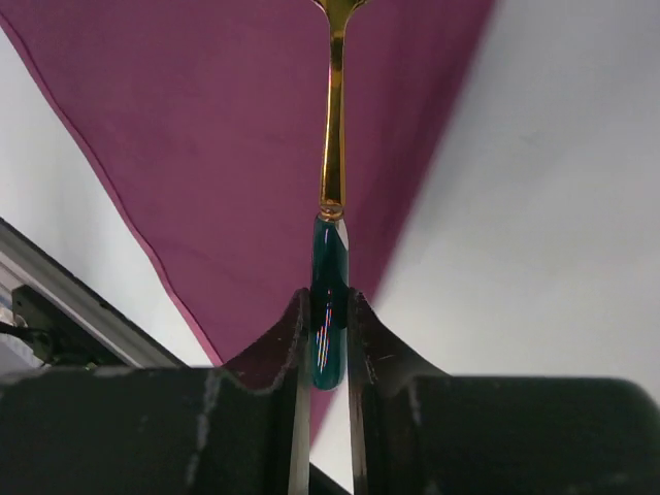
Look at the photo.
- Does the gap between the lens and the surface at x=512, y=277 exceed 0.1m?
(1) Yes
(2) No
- 1
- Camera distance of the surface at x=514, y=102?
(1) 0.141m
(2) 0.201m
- 1
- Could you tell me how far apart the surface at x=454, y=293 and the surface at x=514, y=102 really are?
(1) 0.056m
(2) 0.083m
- 2
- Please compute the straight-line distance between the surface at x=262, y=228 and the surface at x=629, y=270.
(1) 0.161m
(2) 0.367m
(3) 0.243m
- 1
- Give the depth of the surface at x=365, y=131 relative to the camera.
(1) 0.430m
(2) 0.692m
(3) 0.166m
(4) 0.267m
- 3
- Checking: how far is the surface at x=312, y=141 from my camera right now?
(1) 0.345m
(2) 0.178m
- 2
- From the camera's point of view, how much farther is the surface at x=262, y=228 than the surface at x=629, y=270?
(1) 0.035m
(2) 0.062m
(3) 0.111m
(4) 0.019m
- 2
